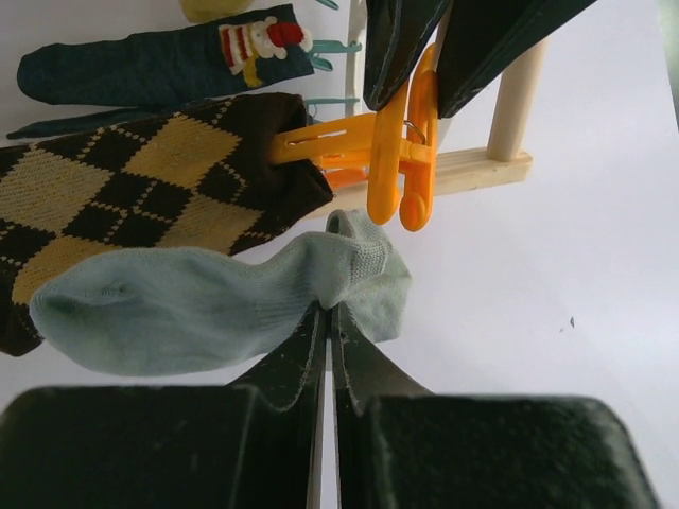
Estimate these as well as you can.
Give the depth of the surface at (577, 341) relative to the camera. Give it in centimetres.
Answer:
roughly 54.1 centimetres
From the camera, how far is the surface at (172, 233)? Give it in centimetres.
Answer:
roughly 19.3 centimetres
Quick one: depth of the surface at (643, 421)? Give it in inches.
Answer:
roughly 22.3 inches
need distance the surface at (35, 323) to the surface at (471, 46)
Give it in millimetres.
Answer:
roughly 166 millimetres
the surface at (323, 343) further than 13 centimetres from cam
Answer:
no
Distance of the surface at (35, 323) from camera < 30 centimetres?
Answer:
yes
